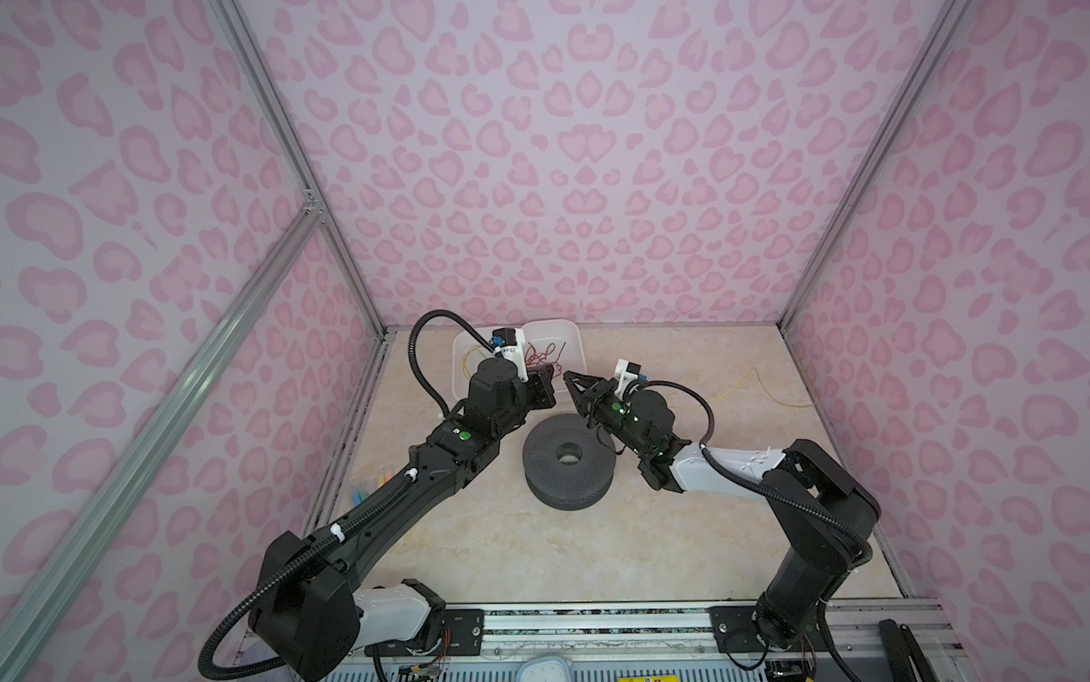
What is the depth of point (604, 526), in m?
0.871
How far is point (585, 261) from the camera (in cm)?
110.5
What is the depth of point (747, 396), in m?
1.078
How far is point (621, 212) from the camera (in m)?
1.002
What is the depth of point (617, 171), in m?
0.941
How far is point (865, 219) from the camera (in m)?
0.938
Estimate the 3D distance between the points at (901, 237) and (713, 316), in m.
0.475
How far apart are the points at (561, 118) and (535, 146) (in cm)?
7.7
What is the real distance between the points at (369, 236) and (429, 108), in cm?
34.5
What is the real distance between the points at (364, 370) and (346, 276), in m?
0.269
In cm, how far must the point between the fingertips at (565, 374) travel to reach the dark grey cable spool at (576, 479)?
21.9
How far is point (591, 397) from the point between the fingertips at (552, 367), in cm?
10.3
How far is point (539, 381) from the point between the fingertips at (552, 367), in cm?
10.9
